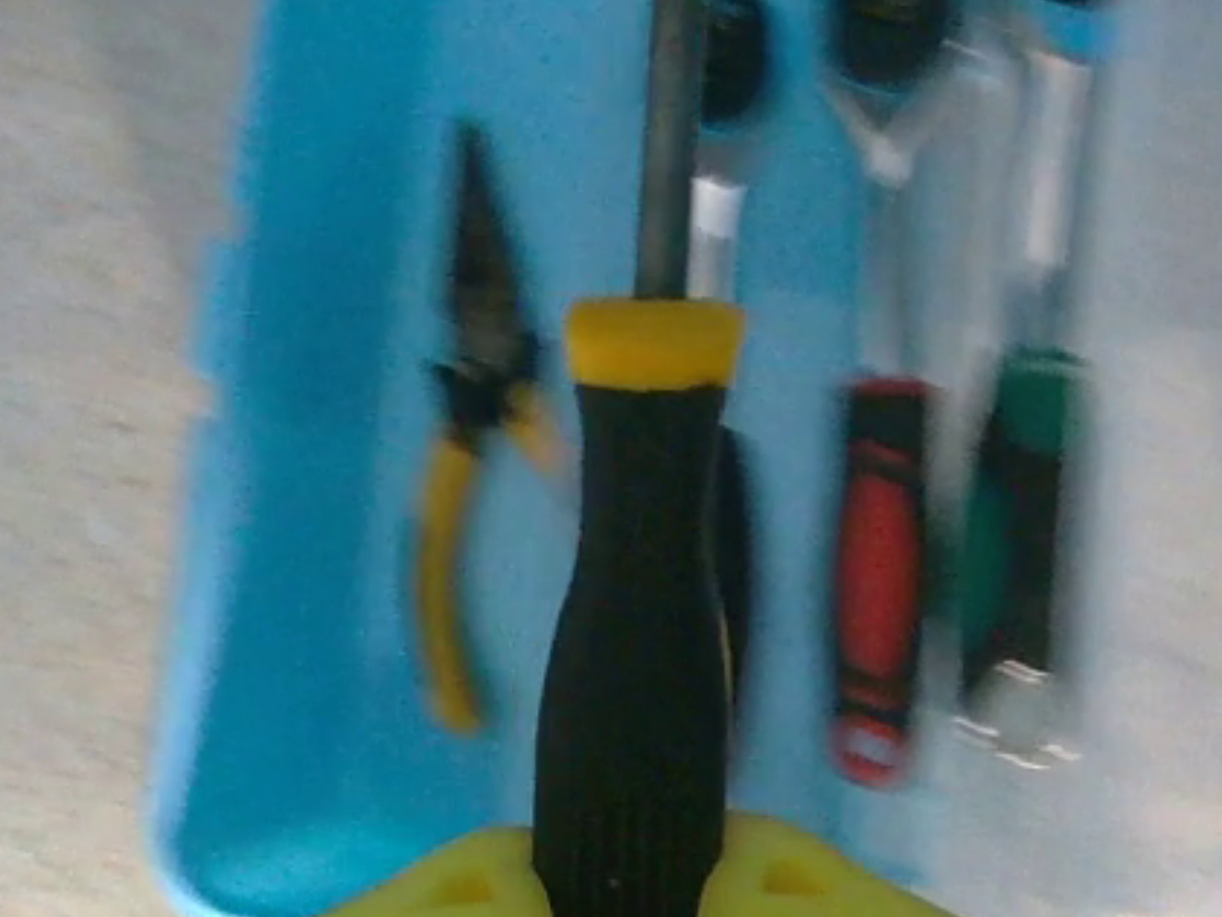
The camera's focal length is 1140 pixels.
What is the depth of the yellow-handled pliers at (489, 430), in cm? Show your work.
Physical span ≈ 3.2 cm
Edges: (442, 425), (560, 438)
Apparent span = √((560 − 442)² + (438 − 425)²) = 119 px
Depth = focal length × physical span ÷ apparent span = 1140 × 3.2 ÷ 119 = 30.7 cm
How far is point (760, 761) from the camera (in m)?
0.196
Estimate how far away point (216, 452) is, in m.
0.254
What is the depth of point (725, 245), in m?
0.205
